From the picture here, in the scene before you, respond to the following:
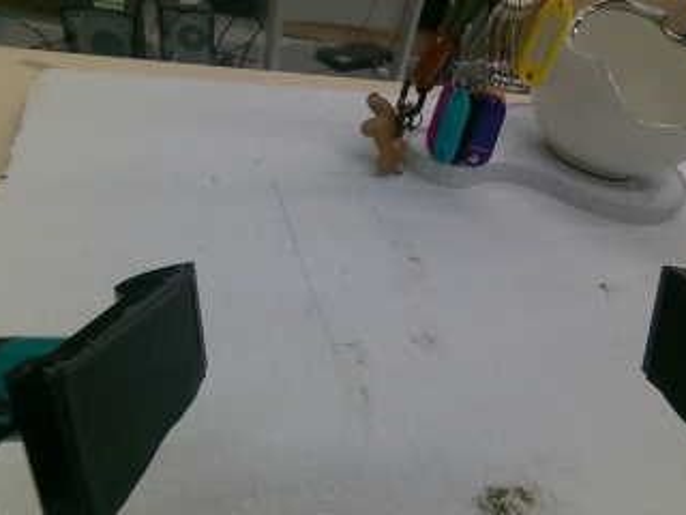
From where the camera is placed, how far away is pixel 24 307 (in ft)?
0.617

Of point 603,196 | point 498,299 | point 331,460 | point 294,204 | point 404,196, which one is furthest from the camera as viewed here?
point 603,196

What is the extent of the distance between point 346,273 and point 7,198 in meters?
0.165

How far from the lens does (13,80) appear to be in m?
0.355

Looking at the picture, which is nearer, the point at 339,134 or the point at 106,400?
the point at 106,400

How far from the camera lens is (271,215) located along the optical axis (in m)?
0.257

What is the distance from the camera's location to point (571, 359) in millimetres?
215

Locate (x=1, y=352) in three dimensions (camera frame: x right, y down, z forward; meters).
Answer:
(-0.051, 0.014, 0.073)

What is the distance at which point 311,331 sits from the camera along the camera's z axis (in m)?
0.202

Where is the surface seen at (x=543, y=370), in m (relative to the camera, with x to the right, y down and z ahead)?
(0.092, 0.052, 0.207)

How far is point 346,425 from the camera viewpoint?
0.172m

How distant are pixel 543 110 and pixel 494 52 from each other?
0.288 ft

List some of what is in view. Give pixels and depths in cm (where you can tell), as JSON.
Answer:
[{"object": "tags", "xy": [464, 123], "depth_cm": 28.3}, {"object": "bowl", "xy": [635, 97]}]

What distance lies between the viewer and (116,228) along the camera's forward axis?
22.9 cm

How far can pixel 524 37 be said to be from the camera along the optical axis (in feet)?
0.861

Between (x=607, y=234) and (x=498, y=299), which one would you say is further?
(x=607, y=234)

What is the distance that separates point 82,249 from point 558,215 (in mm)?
285

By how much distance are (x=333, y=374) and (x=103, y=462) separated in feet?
0.428
